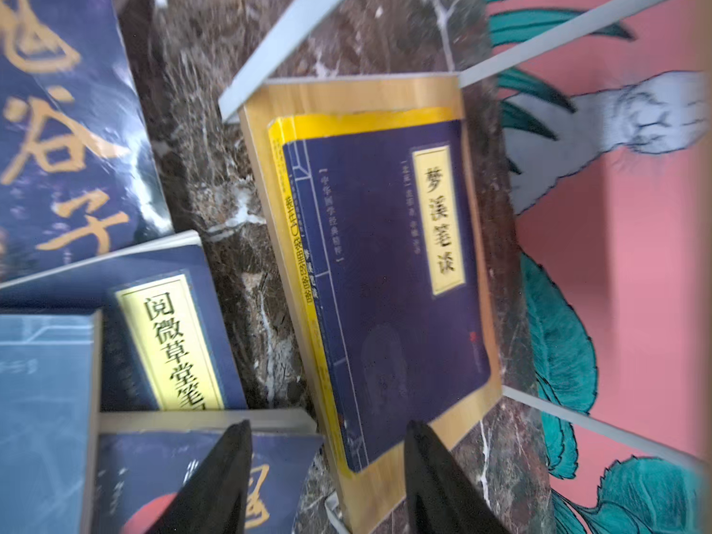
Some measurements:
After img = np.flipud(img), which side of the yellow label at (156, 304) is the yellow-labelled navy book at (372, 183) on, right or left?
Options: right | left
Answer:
right
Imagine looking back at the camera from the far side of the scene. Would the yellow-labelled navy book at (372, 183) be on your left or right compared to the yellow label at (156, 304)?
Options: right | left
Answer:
left
